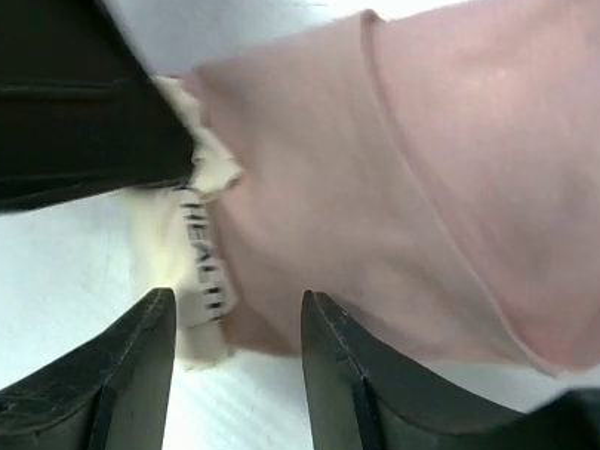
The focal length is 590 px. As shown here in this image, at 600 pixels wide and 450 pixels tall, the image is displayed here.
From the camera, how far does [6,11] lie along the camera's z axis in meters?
0.103

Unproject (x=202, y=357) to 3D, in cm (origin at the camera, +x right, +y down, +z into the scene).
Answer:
(-2.8, 3.8, 16.4)

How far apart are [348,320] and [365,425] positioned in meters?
0.046

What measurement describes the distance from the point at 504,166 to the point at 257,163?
0.065m

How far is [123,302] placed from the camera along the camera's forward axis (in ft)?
0.635

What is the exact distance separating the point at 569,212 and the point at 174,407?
13.2 centimetres

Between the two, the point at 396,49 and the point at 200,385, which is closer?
the point at 396,49

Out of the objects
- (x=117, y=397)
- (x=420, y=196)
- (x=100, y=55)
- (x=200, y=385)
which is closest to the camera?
(x=117, y=397)

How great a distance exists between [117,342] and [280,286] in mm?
69

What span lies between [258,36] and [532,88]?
7.7cm

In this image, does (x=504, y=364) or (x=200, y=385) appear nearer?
(x=504, y=364)

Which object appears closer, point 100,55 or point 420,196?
point 100,55

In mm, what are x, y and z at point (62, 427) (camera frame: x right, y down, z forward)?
(-26, 22, 61)

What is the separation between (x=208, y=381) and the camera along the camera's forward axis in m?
0.186

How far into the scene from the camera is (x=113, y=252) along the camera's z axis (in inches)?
7.60

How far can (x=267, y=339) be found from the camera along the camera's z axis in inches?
6.72

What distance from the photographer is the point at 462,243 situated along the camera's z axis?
0.473ft

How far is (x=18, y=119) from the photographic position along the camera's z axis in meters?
0.107

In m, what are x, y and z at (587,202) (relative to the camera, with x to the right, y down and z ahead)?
(0.063, -0.005, 0.134)

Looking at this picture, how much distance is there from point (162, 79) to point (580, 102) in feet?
0.358

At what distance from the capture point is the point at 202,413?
0.188 meters

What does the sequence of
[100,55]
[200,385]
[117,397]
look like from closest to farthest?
[117,397] < [100,55] < [200,385]

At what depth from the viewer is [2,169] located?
0.105 meters
